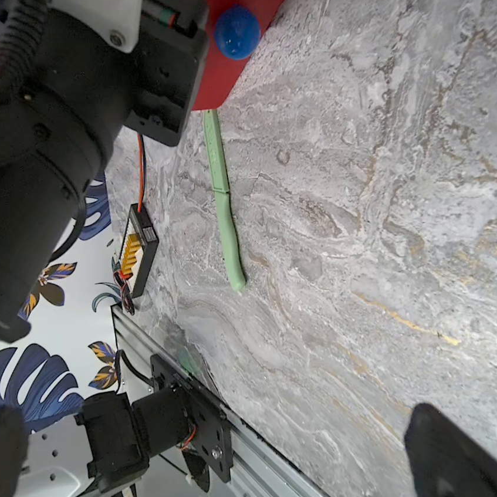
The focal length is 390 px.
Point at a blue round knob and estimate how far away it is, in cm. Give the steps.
Pixel: (237, 24)
Endpoints: (217, 19), (255, 46)
Span in the image = √((255 − 217)² + (46 − 19)²) = 47 px
Actual span ≈ 2.9 cm
Distance = focal length × actual span / span in the image = 390 × 2.9 / 47 = 24.1 cm
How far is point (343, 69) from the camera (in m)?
0.239
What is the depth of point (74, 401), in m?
0.725
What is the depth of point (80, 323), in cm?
73.0
